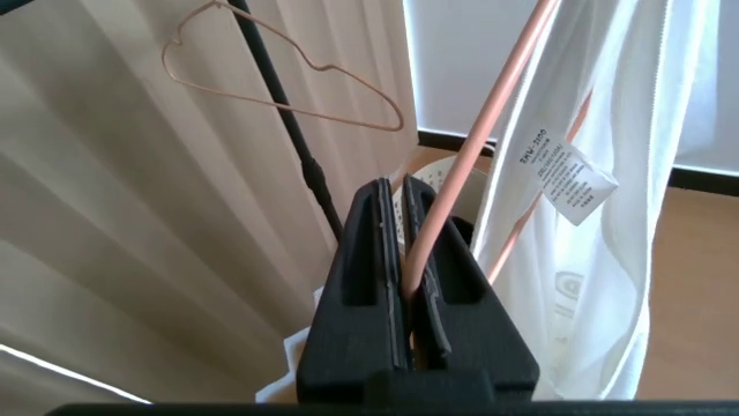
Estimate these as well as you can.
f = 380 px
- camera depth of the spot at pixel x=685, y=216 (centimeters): 122.8
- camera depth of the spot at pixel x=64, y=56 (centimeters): 48.7
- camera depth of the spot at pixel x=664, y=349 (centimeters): 99.4
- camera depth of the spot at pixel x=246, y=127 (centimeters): 80.0
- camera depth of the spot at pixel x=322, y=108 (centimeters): 100.1
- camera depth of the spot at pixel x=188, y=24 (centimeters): 62.3
